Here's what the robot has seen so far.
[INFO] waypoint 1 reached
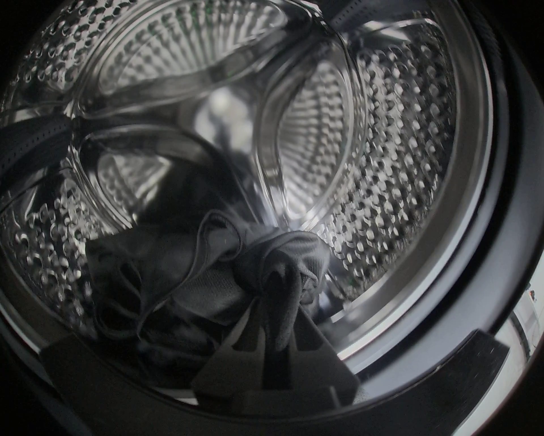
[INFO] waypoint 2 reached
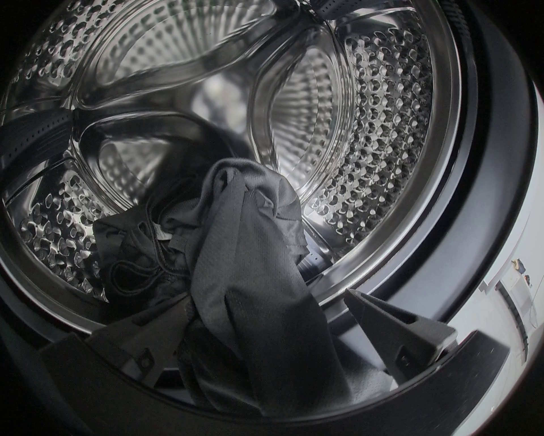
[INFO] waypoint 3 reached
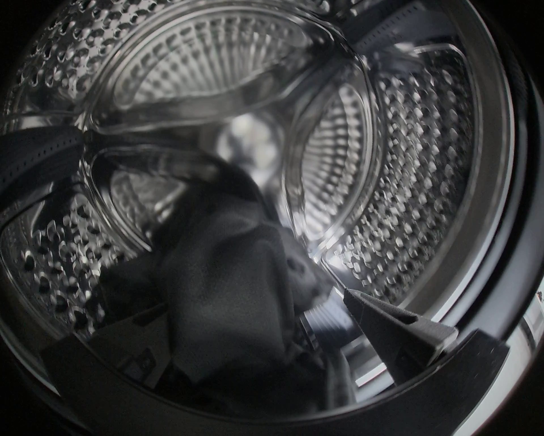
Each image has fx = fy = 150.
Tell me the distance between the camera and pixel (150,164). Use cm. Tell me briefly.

Approximately 14.9cm.

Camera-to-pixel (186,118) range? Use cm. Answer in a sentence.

That's 13.6cm.

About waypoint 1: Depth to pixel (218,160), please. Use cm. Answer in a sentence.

That's 17.7cm.

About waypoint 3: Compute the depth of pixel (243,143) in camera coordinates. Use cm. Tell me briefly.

Roughly 16.1cm.

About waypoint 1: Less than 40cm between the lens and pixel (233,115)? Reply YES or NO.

YES.

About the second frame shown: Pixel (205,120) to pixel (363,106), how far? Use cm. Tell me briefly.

Close to 27.2cm.

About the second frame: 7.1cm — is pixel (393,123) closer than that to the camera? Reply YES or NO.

NO.

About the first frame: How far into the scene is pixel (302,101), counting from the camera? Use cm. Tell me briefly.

Somewhere near 18.2cm.

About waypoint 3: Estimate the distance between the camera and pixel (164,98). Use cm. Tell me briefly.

Estimated at 11.9cm.

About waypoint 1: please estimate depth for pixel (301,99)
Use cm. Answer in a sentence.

It's about 18.0cm away.

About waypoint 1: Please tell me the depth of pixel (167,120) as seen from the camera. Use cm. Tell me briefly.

13.5cm from the camera.

